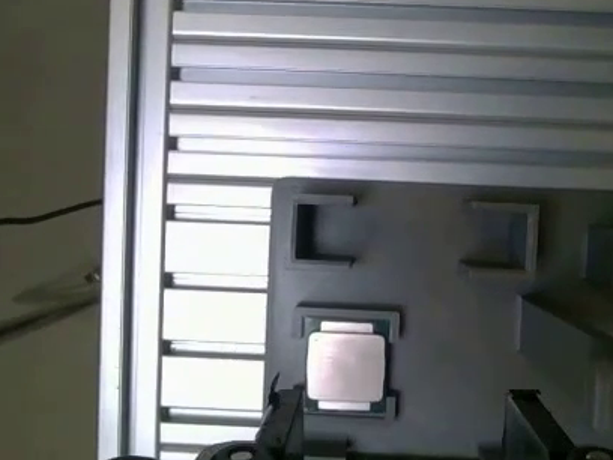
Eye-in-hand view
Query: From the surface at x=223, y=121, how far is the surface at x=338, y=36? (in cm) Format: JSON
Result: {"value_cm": 8.2}
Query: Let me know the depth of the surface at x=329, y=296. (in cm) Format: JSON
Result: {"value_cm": 33.6}
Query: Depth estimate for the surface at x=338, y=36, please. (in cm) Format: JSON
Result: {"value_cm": 33.7}
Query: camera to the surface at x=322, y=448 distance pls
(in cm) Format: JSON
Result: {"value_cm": 32.9}
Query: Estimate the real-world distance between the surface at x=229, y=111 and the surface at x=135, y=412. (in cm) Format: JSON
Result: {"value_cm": 18.5}
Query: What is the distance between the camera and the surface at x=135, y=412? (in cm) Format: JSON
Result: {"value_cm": 36.0}
